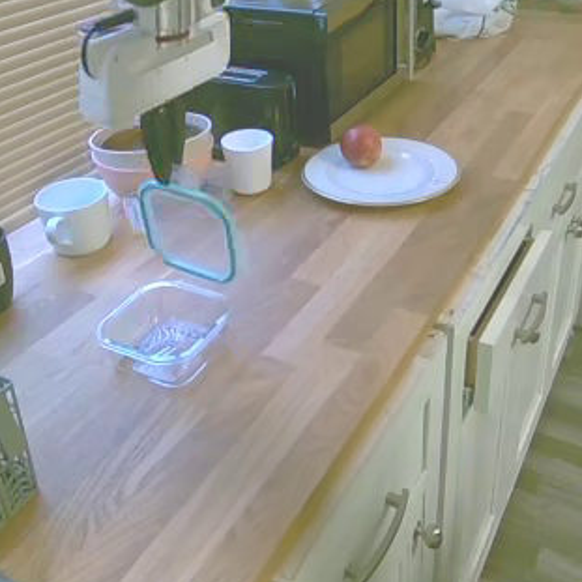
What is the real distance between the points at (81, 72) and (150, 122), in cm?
10.6
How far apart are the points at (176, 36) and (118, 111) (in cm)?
9.4
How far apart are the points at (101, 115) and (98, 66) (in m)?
0.044
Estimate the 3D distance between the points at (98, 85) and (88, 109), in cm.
2.9
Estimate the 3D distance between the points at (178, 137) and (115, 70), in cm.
13.9
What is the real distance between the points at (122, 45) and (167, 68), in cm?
7.1
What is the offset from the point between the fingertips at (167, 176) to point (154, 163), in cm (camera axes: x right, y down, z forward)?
-1.2, -1.4, -1.4
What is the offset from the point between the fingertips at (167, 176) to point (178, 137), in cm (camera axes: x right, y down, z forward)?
1.5, -4.2, -2.0
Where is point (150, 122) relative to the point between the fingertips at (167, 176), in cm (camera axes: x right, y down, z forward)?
-1.0, -5.5, -5.0
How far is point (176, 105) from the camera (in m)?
0.772
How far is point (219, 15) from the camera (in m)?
0.770
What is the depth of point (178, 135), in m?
0.789
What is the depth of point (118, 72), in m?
0.672
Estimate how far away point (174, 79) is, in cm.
74.6
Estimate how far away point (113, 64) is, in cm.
66.3
